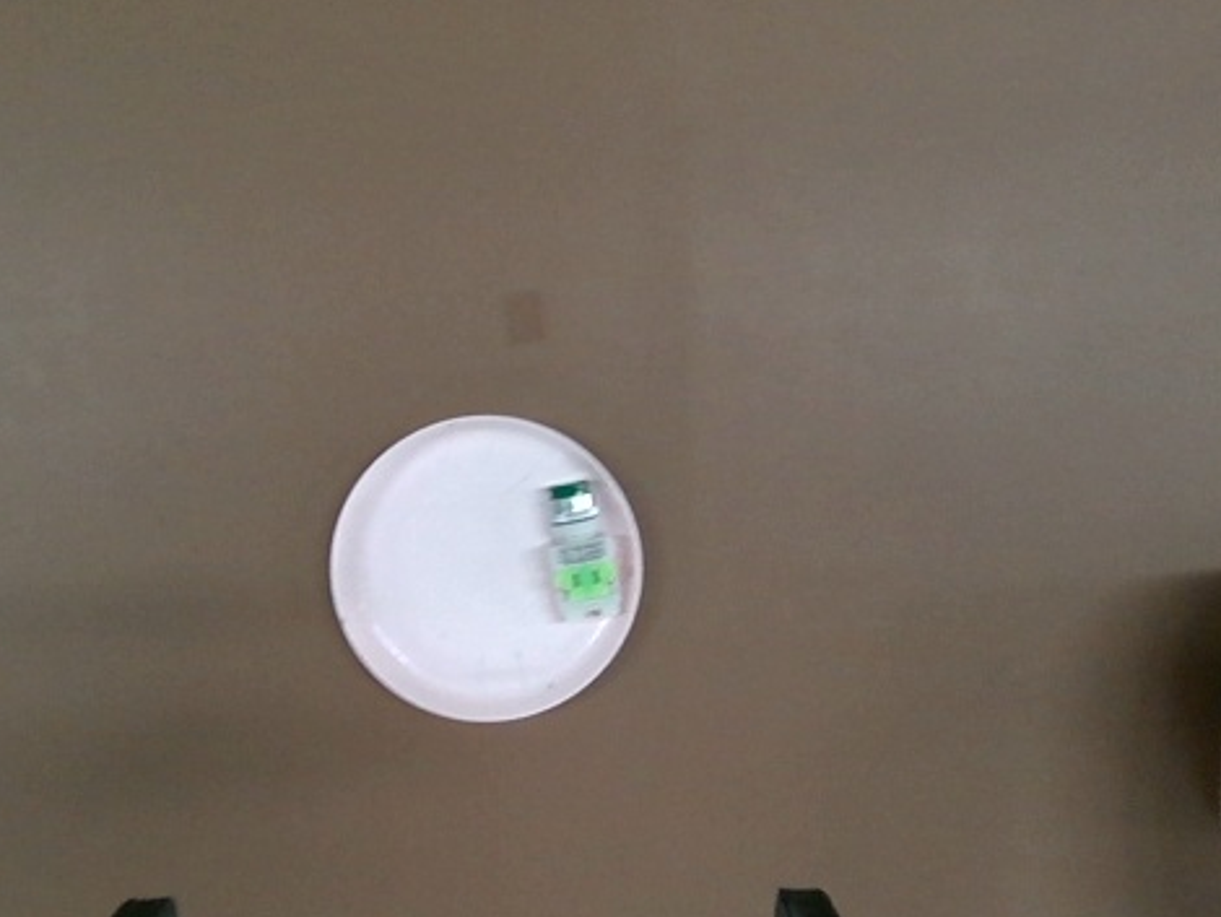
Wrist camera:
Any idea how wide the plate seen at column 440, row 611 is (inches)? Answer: 7.4 inches
